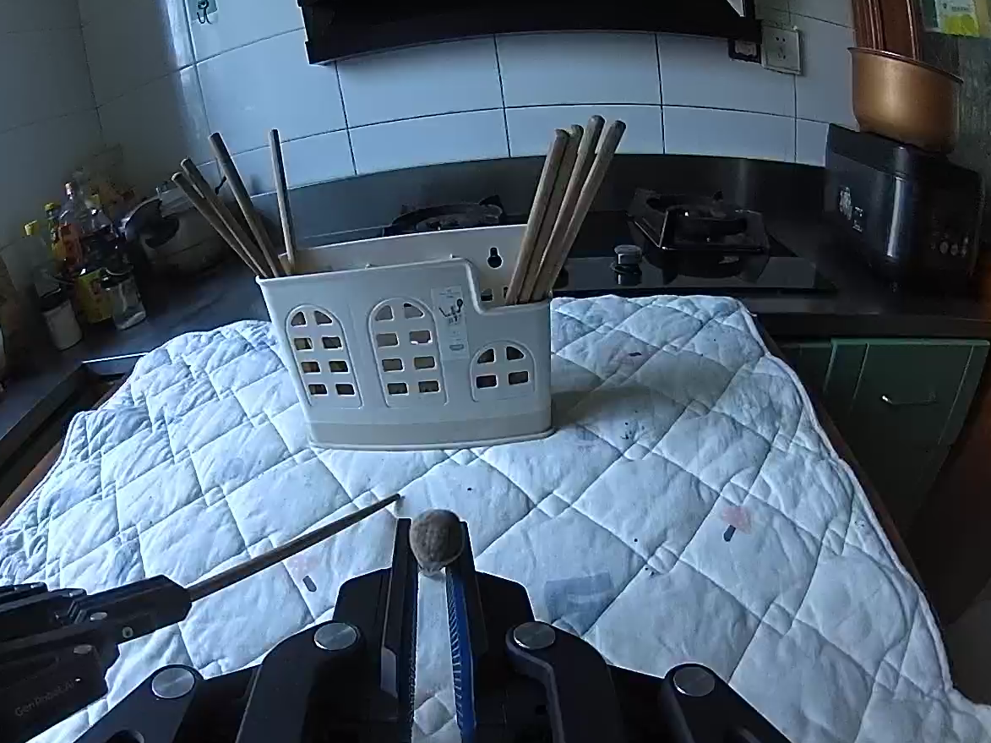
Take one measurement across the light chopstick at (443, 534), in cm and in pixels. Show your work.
Actual size ≈ 1.3 cm
Endpoints: (412, 551), (462, 525)
Size in the image = √((462 - 412)² + (551 - 525)²) = 56 px
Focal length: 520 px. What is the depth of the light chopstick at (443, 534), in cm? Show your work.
Depth = focal length × actual size / size in the image = 520 × 1.3 / 56 = 12.1 cm
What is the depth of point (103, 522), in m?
0.36
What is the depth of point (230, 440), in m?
0.43
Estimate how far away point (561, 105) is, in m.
0.90
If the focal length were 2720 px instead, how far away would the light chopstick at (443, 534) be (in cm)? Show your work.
Depth = focal length × actual size / size in the image = 2720 × 1.3 / 56 = 63.1 cm
